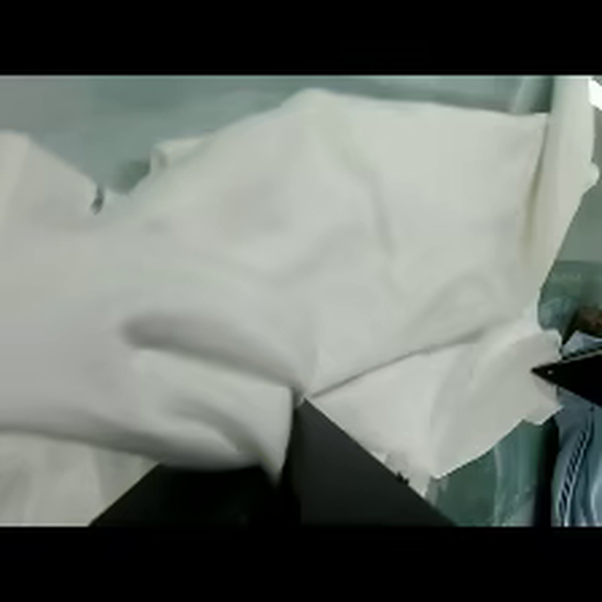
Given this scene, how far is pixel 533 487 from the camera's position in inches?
28.18

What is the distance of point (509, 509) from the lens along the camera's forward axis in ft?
2.172

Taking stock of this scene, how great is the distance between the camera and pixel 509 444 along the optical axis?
63.7 centimetres

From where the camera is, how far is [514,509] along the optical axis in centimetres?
67.3

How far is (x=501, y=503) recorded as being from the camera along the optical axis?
64.1 centimetres

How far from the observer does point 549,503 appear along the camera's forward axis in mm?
762
